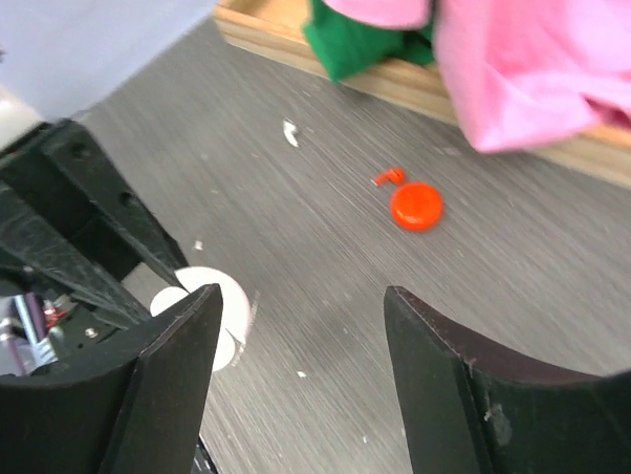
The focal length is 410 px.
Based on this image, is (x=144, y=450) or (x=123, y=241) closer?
(x=144, y=450)

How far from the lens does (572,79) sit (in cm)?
35.1

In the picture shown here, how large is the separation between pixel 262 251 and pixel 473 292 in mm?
215

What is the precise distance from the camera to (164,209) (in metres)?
0.502

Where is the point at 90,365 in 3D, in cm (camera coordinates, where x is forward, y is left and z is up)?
(7.5, 4.2, -2.4)

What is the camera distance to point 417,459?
10.6 centimetres

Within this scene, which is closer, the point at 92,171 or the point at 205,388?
the point at 205,388

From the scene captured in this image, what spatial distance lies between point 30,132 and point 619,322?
42.7 centimetres

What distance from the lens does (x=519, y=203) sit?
1.290 feet

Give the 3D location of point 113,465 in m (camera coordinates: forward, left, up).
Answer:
(0.069, 0.035, -0.039)

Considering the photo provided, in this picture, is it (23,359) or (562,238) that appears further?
(23,359)

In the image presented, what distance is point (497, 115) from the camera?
34.5cm

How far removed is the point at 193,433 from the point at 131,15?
665 millimetres

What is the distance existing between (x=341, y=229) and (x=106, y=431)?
371 millimetres

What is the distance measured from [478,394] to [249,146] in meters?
0.469

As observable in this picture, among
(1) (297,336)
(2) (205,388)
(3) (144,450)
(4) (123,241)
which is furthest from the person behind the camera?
(1) (297,336)

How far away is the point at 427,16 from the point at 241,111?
0.326 m

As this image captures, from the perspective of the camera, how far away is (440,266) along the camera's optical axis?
39.0cm

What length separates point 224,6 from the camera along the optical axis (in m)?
0.536

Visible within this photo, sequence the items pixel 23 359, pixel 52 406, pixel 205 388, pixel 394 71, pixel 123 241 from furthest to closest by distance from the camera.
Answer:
pixel 23 359 > pixel 394 71 > pixel 123 241 > pixel 205 388 > pixel 52 406

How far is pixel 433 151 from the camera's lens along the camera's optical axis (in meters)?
0.437

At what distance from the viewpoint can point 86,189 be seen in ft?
0.652

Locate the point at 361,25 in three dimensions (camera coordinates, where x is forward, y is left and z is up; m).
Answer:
(0.374, -0.041, 0.191)
